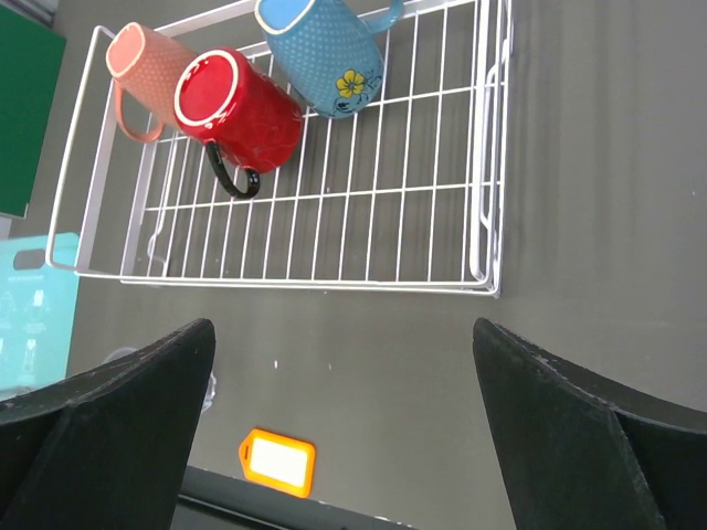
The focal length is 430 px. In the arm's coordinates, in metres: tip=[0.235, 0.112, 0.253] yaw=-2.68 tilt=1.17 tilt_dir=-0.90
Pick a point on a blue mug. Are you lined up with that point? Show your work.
Blue mug: at (325, 49)
Going straight down, the gripper lands at: (469, 358)
Offset right in the image ~ -0.072 m
Offset up in the image ~ 0.229 m
Image right, in the arm's axes = (cos(yaw), sin(yaw)) = (cos(-2.68), sin(-2.68)) = (-0.895, -0.445)
Image up, in the arm's axes = (-sin(yaw), cos(yaw)) = (0.445, -0.895)
Move = offset right * image right + offset up * image up = -0.072 * (-0.895, -0.445) + 0.229 * (0.445, -0.895) = (0.166, -0.173) m
New position = tip + move = (0.235, 0.112) + (0.166, -0.173) = (0.401, -0.061) m
Length of the move = sqrt(0.166**2 + (-0.173)**2) = 0.240 m
Lined up (within 0.02 m)? 0.240 >= 0.02, so no
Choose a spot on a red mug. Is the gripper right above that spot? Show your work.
Red mug: at (229, 105)
Going straight down, the gripper lands at: (469, 358)
Offset right in the image ~ -0.155 m
Offset up in the image ~ 0.198 m
Image right, in the arm's axes = (cos(yaw), sin(yaw)) = (cos(-2.68), sin(-2.68)) = (-0.895, -0.445)
Image up, in the arm's axes = (-sin(yaw), cos(yaw)) = (0.445, -0.895)
Move = offset right * image right + offset up * image up = -0.155 * (-0.895, -0.445) + 0.198 * (0.445, -0.895) = (0.227, -0.108) m
New position = tip + move = (0.235, 0.112) + (0.227, -0.108) = (0.462, 0.004) m
Length of the move = sqrt(0.227**2 + (-0.108)**2) = 0.251 m
Lined up (within 0.02 m)? 0.251 >= 0.02, so no
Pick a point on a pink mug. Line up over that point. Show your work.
Pink mug: at (146, 61)
Going straight down, the gripper lands at: (469, 358)
Offset right in the image ~ -0.241 m
Offset up in the image ~ 0.258 m
Image right, in the arm's axes = (cos(yaw), sin(yaw)) = (cos(-2.68), sin(-2.68)) = (-0.895, -0.445)
Image up, in the arm's axes = (-sin(yaw), cos(yaw)) = (0.445, -0.895)
Move = offset right * image right + offset up * image up = -0.241 * (-0.895, -0.445) + 0.258 * (0.445, -0.895) = (0.331, -0.124) m
New position = tip + move = (0.235, 0.112) + (0.331, -0.124) = (0.566, -0.012) m
Length of the move = sqrt(0.331**2 + (-0.124)**2) = 0.353 m
Lined up to begin with (within 0.02 m)? 0.353 >= 0.02, so no
